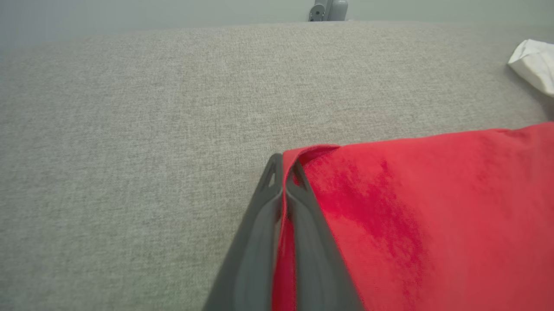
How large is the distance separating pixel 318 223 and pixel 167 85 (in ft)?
0.473

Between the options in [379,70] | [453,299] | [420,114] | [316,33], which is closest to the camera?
[453,299]

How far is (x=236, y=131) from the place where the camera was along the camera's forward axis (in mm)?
133

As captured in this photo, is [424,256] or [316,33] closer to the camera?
[424,256]

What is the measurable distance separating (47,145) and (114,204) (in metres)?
0.068

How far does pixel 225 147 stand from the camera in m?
0.127

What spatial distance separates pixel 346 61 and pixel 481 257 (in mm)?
156

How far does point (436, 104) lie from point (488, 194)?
0.070 meters

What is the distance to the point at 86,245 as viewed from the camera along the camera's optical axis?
3.84 inches

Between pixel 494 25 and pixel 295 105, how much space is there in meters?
0.292

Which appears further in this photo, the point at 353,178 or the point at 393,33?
the point at 393,33

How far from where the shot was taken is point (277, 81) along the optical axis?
0.520 ft

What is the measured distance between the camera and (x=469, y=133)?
13.7 cm

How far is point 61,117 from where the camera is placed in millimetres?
136

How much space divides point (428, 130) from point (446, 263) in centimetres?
8.3

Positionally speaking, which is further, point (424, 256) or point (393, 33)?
point (393, 33)

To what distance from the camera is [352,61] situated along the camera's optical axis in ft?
0.581

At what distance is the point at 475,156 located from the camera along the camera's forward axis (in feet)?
0.420

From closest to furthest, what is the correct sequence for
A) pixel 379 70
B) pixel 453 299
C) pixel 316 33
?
pixel 453 299
pixel 379 70
pixel 316 33

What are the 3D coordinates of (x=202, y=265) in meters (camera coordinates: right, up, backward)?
(-0.034, -0.054, -0.096)

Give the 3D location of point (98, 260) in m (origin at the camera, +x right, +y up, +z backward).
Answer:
(-0.083, -0.053, -0.095)

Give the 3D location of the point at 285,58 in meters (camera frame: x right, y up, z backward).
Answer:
(0.007, 0.075, -0.175)

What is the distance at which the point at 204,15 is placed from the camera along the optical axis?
0.457m
